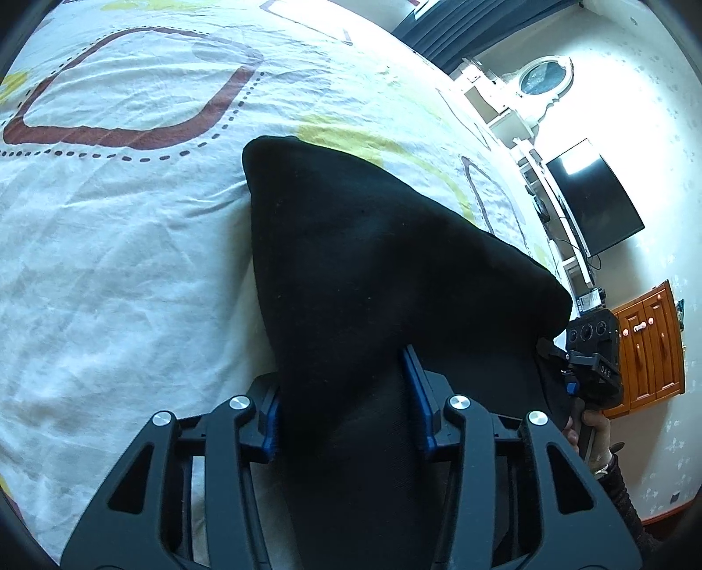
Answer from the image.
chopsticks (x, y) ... no chopsticks visible
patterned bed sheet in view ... yes
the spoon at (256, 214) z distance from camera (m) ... not in the image
